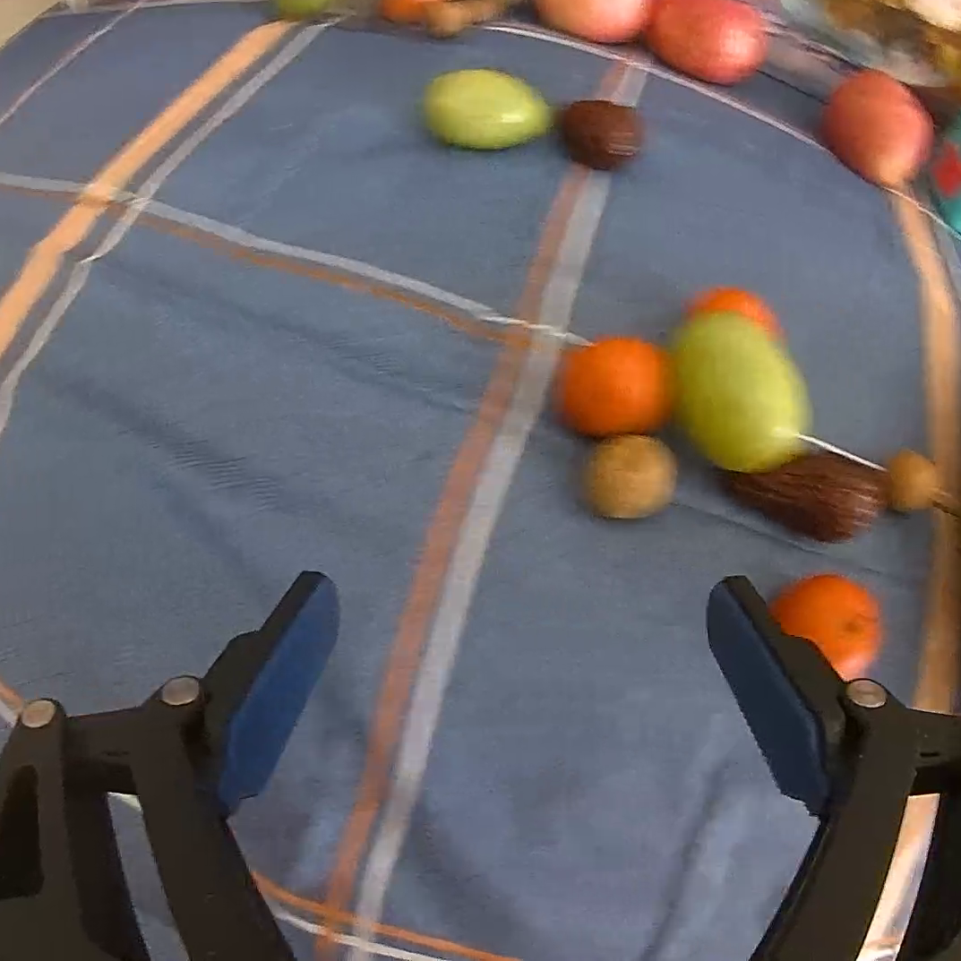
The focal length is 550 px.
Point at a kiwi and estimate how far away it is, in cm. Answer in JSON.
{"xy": [630, 474], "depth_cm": 16.1}
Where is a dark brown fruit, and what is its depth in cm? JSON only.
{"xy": [814, 501], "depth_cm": 16.4}
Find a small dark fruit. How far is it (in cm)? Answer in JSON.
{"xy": [600, 132], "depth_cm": 22.2}
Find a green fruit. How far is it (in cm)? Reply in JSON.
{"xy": [739, 391], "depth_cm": 15.0}
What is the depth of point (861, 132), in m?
0.257
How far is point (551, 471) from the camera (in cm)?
17.6
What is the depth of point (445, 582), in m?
0.157
